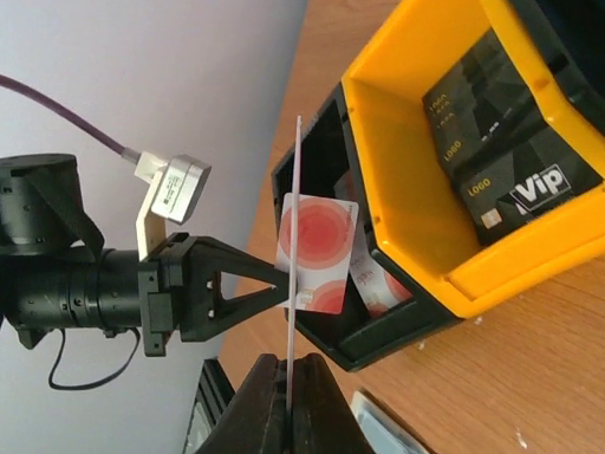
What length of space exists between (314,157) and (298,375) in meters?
0.334

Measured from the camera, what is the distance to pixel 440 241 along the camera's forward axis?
27.6cm

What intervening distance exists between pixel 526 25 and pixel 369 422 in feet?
0.983

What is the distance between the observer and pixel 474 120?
0.296m

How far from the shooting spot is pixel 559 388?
0.245 m

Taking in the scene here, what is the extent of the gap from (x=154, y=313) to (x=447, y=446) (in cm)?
20.7

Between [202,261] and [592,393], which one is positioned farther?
[202,261]

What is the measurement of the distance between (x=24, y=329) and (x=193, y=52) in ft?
1.456

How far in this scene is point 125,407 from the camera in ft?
2.373

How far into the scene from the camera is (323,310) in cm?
33.2

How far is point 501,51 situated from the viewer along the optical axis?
283 millimetres

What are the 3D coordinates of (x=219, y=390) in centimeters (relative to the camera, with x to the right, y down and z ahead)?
(-12.3, 23.9, 68.0)

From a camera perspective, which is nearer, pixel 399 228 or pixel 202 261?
pixel 399 228

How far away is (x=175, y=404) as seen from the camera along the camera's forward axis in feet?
2.494

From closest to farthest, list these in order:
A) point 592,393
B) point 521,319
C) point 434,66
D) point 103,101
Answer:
point 592,393
point 521,319
point 434,66
point 103,101

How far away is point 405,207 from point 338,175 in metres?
0.149

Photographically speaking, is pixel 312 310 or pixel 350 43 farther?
pixel 350 43

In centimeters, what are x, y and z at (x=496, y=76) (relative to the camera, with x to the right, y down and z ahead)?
(12.0, -9.3, 28.5)

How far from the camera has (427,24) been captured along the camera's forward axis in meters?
0.291

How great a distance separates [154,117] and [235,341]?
33.1cm

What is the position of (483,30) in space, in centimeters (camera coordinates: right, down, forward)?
(11.7, -12.7, 29.6)

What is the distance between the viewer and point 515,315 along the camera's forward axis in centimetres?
27.4

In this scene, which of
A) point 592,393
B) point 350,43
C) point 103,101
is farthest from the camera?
point 103,101
